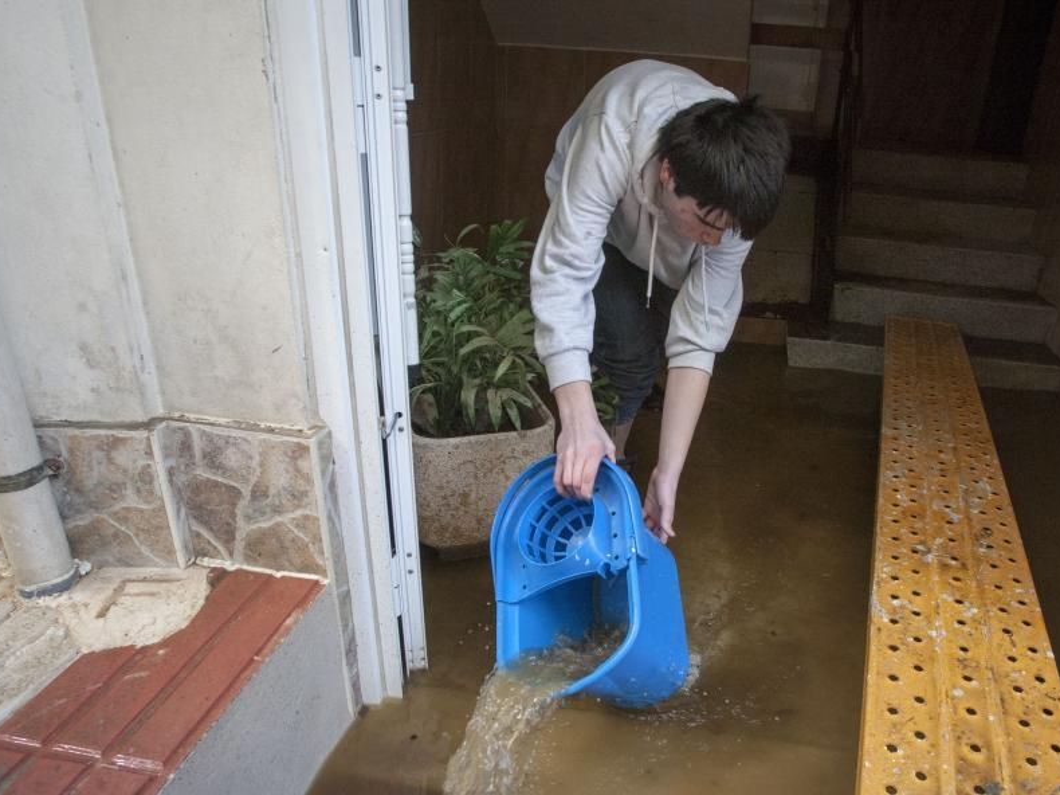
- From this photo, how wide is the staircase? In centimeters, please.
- 99 cm
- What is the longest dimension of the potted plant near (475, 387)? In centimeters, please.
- 76 cm
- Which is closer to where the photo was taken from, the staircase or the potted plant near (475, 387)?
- the potted plant
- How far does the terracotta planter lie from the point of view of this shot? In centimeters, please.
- 208 cm
